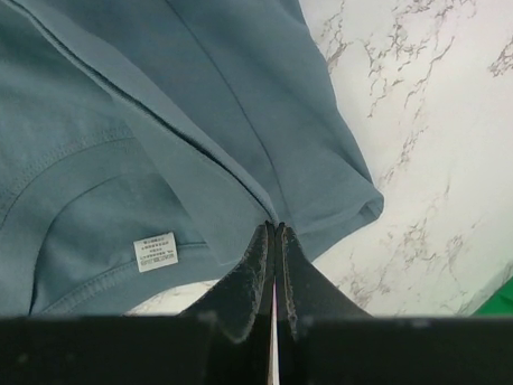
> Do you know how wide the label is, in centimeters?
2.4 cm.
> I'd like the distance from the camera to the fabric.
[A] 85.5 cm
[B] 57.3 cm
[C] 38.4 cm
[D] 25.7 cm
D
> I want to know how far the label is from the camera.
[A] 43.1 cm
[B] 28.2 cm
B
